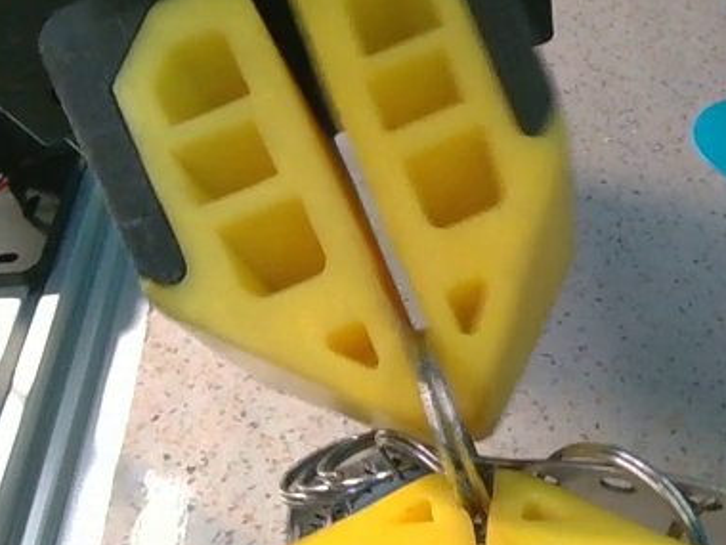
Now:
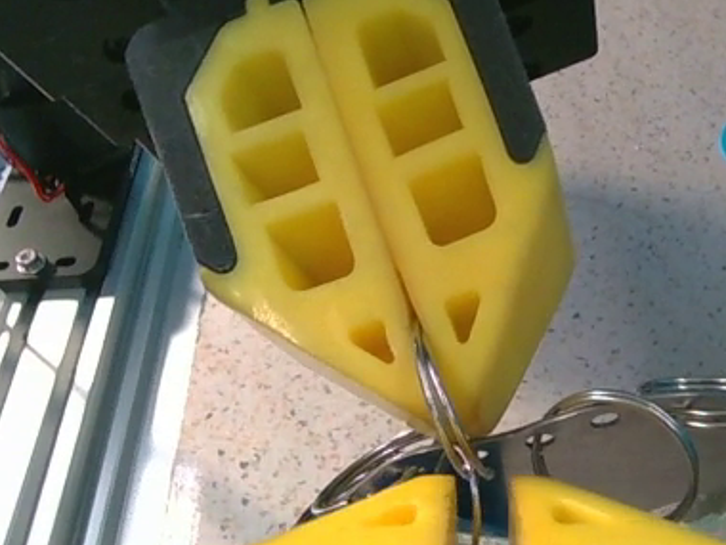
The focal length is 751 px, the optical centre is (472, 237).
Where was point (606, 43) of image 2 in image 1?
[577, 34]
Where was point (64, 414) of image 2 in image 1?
[0, 417]
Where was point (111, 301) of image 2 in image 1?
[56, 299]
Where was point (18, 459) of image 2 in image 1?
out of view
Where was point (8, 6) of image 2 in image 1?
moved
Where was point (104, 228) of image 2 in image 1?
[49, 223]
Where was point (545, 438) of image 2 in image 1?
moved
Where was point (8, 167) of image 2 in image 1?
out of view
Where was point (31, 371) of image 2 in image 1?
out of view
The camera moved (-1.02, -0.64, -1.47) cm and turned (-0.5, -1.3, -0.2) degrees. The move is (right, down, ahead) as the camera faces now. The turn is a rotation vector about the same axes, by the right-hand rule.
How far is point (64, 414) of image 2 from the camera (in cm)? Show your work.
Same point in image 1: (0, 417)
Lens distortion: small
Without the rotation = (0, 417) rotated by (0.5, 1.3, 0.2) degrees = (24, 406)
Parallax in x = 24 − 64 = -40 px
Pixels from centre = 24 − 472 = -448 px
Depth = (focal length × move right − pixels from centre × move ahead) ÷ parallax = (751 × (-1.02) − (-448) × (-1.47)) ÷ (-40) = (-766.02 − 658.56) ÷ (-40) = -1424.58 ÷ (-40) = 35.6 cm
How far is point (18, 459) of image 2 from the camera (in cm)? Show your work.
Same point in image 1: out of view, so can't triangulate
Estimated depth ≈ 33.2 cm
